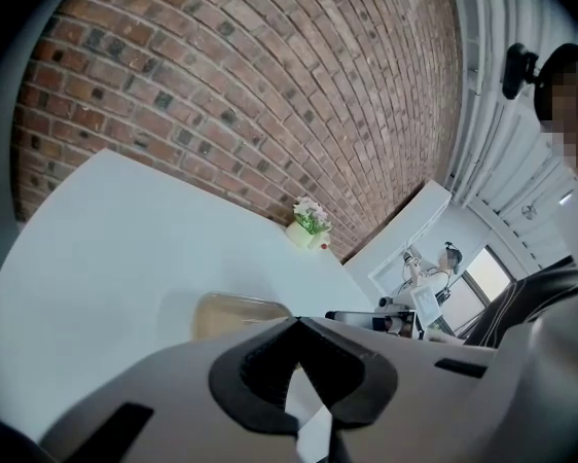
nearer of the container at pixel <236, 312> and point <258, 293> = container at pixel <236, 312>
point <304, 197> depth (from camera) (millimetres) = 645
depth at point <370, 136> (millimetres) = 619
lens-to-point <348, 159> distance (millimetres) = 667
